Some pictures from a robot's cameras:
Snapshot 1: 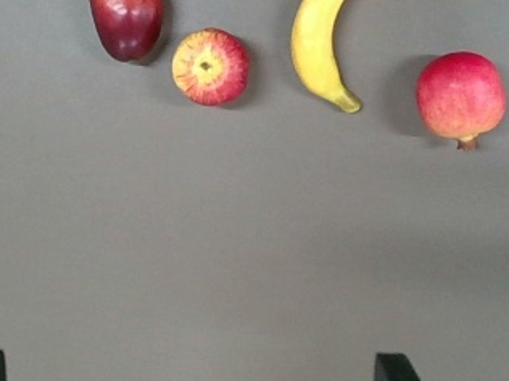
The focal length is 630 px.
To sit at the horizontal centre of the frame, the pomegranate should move left.
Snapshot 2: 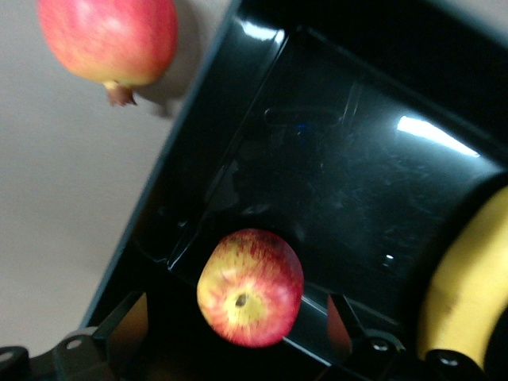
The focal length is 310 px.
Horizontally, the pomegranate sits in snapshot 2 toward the left.
